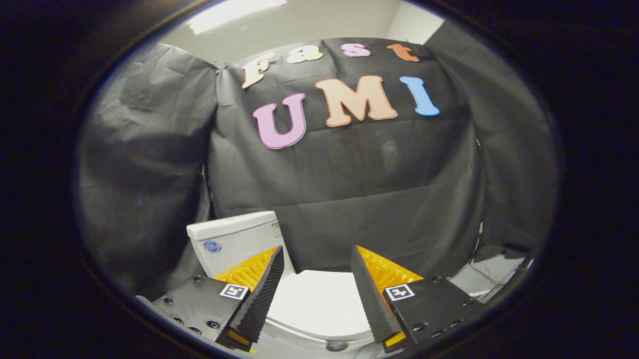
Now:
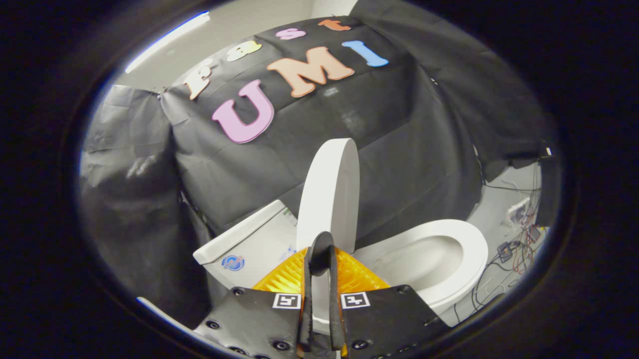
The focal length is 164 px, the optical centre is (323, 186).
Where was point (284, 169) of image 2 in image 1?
[292, 186]
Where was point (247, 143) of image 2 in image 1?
[273, 150]
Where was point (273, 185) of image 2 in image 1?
[279, 195]
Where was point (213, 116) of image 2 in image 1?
[254, 113]
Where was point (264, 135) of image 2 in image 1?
[289, 149]
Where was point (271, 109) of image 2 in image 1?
[303, 129]
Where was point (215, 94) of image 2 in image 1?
[263, 92]
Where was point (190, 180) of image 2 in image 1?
[214, 161]
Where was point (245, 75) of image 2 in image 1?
[295, 84]
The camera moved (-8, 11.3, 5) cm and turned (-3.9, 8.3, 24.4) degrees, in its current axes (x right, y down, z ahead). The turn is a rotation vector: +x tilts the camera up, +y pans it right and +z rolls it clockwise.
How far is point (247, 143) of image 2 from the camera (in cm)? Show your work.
Same point in image 1: (273, 150)
Lens distortion: too large to triangulate
Depth ≈ 64.0 cm
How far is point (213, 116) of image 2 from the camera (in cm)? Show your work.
Same point in image 1: (254, 113)
Lens distortion: too large to triangulate
Depth ≈ 61.1 cm
